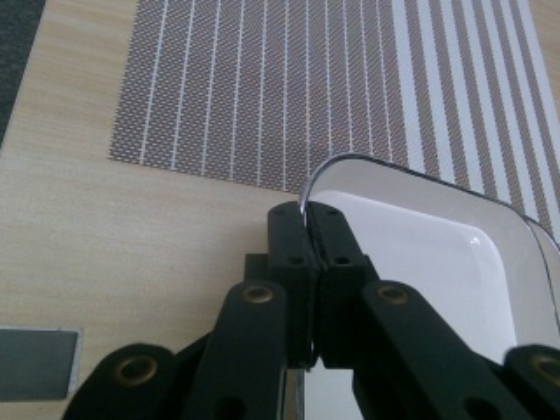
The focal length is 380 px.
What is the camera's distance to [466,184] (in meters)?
0.231

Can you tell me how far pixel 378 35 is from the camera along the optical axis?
23.9 cm

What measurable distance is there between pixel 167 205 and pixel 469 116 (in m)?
0.205

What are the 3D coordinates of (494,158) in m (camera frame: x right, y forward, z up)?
(0.138, 0.249, 0.033)

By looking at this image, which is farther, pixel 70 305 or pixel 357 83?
pixel 357 83

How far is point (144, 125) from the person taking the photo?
160mm

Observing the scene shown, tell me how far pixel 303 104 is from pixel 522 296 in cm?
15.2

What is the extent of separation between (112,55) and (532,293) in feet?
0.767

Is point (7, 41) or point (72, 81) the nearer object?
point (72, 81)

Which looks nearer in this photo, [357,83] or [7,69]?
[357,83]

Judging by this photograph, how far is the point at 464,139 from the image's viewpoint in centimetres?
24.3

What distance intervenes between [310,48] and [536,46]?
22.2cm

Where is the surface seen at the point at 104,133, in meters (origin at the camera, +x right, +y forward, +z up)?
(-0.072, 0.152, 0.031)

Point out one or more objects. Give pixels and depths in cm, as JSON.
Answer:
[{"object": "metal tray", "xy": [438, 254], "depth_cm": 19.7}, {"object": "striped placemat", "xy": [333, 86], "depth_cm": 21.1}]

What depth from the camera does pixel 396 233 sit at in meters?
0.191

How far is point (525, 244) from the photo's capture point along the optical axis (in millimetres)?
203

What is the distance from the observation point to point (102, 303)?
134mm

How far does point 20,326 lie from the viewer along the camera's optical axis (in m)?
0.122
